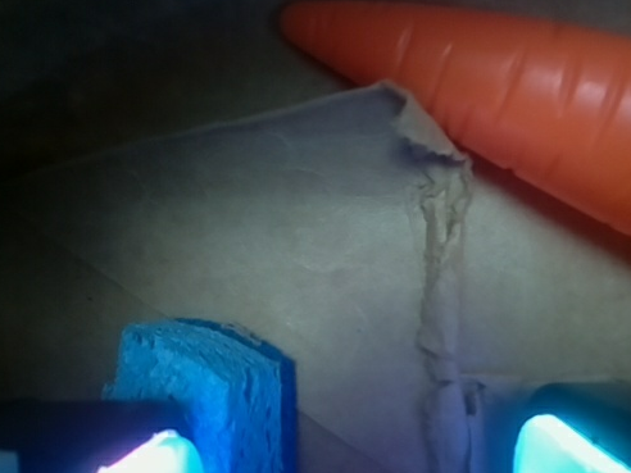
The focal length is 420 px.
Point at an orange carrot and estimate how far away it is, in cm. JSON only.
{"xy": [558, 99], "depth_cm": 6.3}
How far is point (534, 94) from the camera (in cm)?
6.4
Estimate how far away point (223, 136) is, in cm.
8.8
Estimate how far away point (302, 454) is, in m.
0.086
